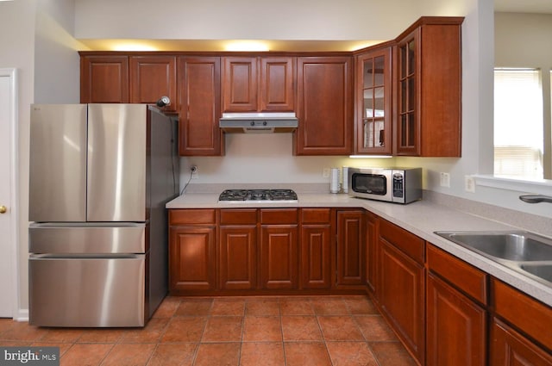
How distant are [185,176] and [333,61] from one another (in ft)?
6.46

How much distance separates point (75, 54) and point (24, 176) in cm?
130

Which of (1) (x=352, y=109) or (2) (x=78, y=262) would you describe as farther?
(1) (x=352, y=109)

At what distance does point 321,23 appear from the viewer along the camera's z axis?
3012 millimetres

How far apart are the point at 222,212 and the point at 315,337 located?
128cm

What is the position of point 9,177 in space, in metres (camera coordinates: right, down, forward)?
(-2.12, -0.04, 2.43)

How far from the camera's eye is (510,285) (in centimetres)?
109

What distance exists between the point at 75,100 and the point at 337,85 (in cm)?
254

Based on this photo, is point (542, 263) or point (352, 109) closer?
point (542, 263)

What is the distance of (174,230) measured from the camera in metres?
2.77

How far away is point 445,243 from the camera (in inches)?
57.7

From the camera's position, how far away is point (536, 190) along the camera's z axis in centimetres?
161

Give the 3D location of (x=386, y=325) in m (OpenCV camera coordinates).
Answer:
(0.86, 1.11, 2.38)

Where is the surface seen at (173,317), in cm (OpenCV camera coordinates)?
(-84, 111, 252)

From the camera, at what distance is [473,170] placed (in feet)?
7.04

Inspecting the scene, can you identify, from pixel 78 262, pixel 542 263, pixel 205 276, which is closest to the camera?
pixel 542 263

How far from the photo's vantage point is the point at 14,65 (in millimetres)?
2381

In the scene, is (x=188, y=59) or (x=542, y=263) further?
(x=188, y=59)

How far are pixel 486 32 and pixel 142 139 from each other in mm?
2553

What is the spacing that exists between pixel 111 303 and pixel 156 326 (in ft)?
1.26

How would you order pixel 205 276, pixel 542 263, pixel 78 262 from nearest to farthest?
pixel 542 263 < pixel 78 262 < pixel 205 276

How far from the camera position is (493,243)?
161 cm

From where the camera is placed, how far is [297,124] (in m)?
2.81
